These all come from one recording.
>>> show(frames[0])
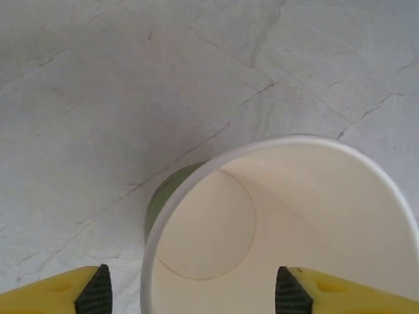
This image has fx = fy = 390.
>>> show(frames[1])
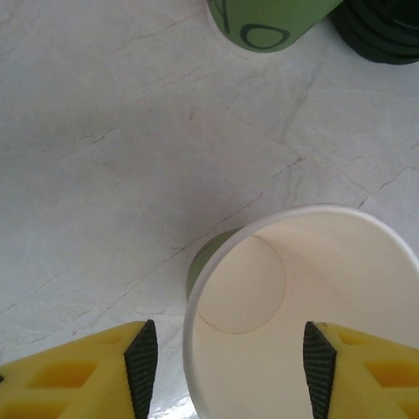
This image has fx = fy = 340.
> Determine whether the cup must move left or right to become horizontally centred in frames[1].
left
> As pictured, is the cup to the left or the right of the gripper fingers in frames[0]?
right
